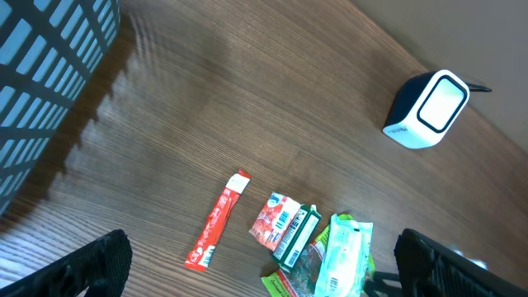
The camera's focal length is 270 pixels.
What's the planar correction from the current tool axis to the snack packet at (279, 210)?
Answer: 0.8 inches to the right / 6.6 inches down.
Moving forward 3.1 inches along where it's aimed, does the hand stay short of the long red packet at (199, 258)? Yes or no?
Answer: Yes.
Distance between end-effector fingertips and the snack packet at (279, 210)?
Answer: About 11.1 inches.
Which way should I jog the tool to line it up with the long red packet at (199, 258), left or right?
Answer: Left.
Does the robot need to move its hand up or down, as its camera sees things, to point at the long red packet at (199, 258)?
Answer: Down.
